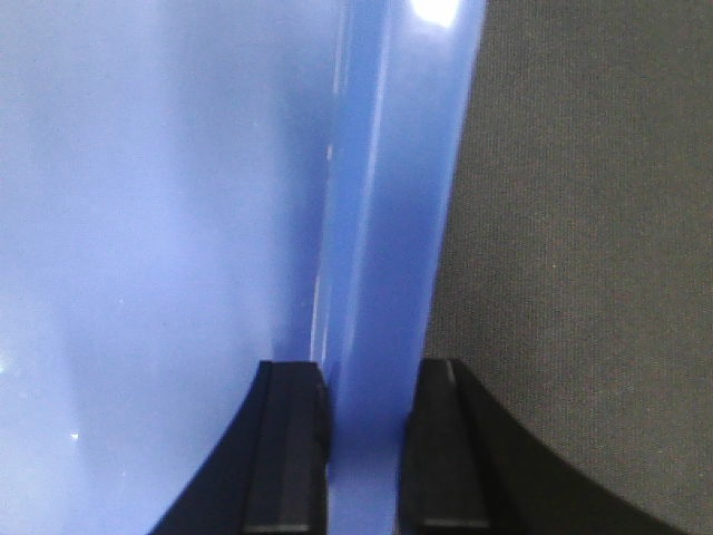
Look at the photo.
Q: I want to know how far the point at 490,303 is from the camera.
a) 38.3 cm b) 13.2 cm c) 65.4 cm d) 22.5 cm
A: d
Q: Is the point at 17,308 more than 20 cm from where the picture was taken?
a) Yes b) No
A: b
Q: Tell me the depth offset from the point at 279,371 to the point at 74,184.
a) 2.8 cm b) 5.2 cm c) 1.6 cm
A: a
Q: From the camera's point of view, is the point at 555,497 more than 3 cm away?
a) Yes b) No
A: a
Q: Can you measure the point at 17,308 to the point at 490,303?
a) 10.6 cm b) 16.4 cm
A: b
